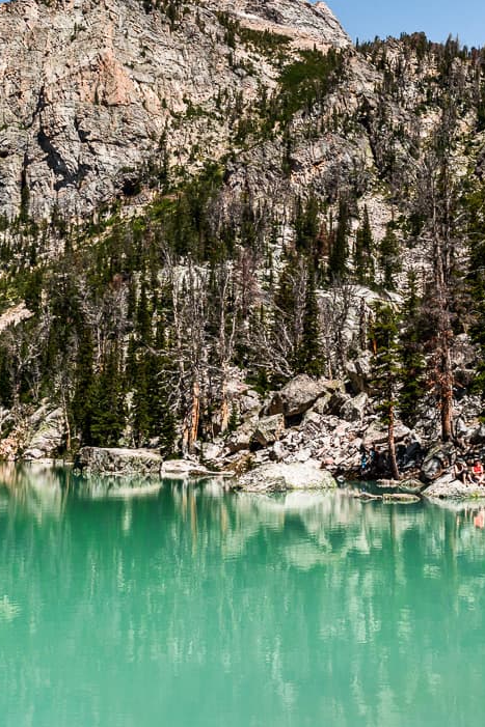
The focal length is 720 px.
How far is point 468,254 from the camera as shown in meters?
56.7

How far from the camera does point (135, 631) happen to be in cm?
1624

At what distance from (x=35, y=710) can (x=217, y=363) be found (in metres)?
61.4

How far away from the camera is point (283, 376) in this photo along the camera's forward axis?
67.9 m

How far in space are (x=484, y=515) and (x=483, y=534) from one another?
159 inches

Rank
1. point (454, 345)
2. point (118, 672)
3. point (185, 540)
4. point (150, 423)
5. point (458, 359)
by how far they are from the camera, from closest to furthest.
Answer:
point (118, 672) < point (185, 540) < point (454, 345) < point (458, 359) < point (150, 423)

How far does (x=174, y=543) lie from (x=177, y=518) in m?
6.97

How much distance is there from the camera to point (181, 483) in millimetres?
50421

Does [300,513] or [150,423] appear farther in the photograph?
[150,423]

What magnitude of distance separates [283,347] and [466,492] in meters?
38.1

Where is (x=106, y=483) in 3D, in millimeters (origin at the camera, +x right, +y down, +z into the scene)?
(-9816, 8626, 52610)

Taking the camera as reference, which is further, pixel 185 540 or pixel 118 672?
pixel 185 540

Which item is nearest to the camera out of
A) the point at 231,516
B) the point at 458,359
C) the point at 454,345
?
the point at 231,516

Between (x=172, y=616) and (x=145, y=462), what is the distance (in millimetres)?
43051

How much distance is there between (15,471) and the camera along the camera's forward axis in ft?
217

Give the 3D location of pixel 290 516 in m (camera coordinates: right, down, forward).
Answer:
(2.16, 6.92, 33.14)

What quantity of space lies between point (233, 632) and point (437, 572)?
754cm

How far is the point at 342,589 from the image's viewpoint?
19.2 m

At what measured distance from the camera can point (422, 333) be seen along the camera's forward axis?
4565cm

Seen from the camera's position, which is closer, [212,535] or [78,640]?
[78,640]

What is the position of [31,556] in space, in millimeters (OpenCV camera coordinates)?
(-7577, 6900, 26453)

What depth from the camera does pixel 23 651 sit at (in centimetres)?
1495

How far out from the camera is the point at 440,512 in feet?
103
